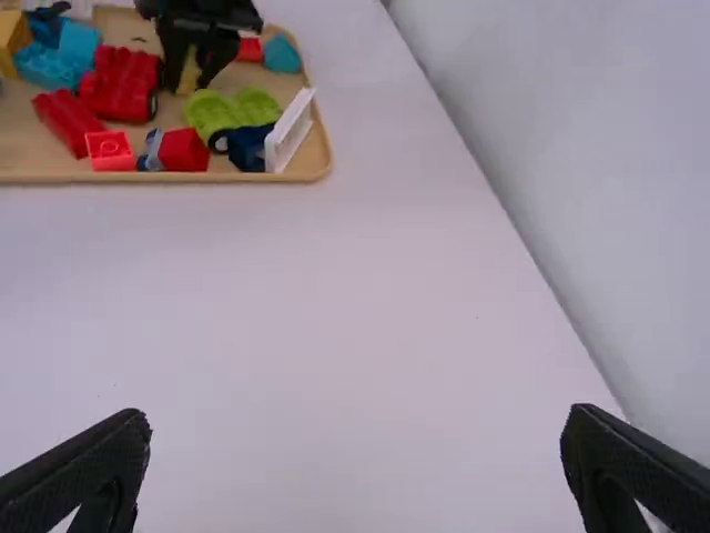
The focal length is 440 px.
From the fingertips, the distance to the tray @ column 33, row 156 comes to 402 millimetres.
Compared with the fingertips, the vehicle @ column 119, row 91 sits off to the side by 219 millimetres left.
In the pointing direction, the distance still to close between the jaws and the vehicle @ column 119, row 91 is 354 millimetres.
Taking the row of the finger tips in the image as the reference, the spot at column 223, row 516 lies below it.
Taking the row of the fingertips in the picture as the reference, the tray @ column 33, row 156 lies above it.
